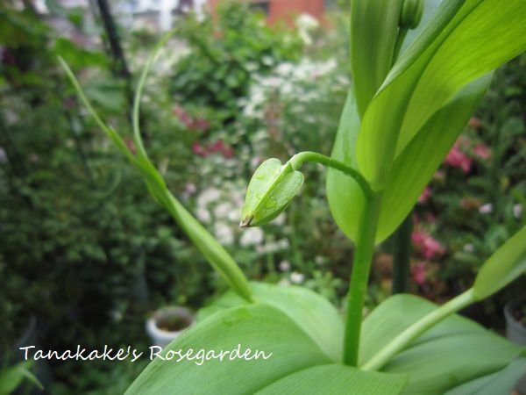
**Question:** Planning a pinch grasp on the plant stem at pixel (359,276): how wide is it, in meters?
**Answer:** 0.006 meters.

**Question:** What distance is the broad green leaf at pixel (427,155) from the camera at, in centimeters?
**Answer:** 19.2 centimeters.

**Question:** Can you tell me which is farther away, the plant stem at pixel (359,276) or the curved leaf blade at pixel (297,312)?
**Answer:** The curved leaf blade.

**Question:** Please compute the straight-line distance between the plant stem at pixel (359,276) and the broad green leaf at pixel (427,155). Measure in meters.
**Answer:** 0.043 meters.

